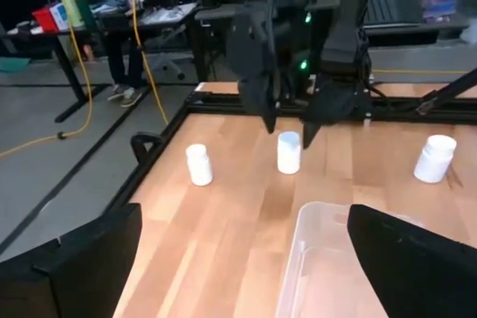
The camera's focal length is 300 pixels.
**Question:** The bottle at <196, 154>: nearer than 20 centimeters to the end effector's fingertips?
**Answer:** no

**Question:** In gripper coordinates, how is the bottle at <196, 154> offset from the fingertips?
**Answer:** left by 3.6 centimeters, then down by 10.0 centimeters, then forward by 39.6 centimeters

